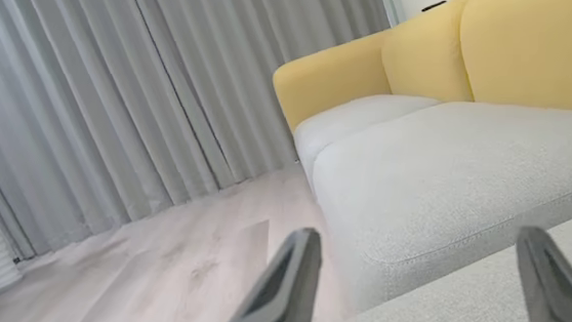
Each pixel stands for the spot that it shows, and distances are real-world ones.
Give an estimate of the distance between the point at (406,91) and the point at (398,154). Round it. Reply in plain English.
The distance of the point at (406,91) from the point at (398,154) is about 1.48 meters.
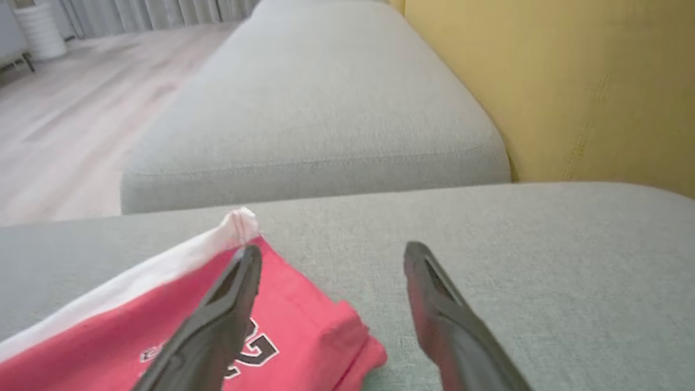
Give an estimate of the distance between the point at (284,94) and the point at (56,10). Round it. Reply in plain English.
The distance of the point at (284,94) from the point at (56,10) is about 3.68 meters.
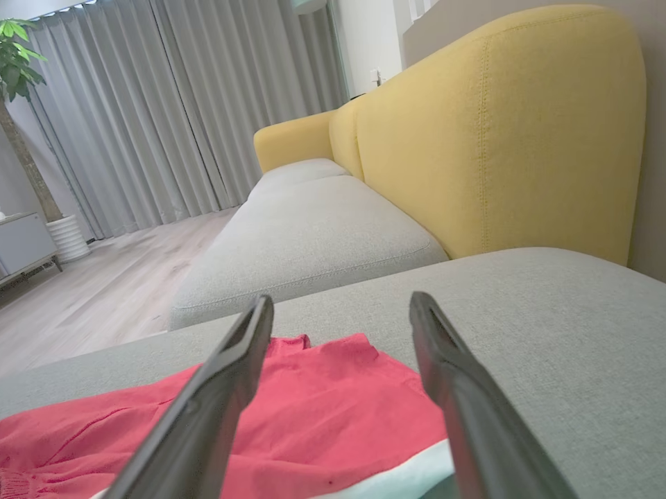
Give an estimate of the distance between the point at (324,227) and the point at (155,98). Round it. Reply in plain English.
The distance of the point at (324,227) from the point at (155,98) is about 3.35 meters.
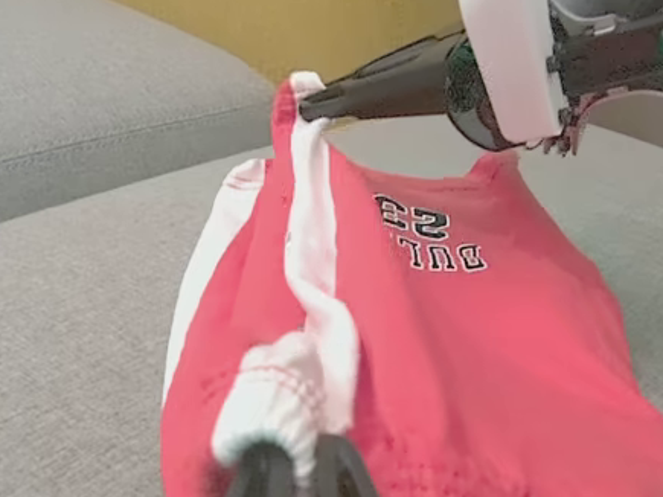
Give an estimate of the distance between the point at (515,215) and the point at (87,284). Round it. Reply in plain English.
The distance of the point at (515,215) from the point at (87,284) is about 0.18 meters.
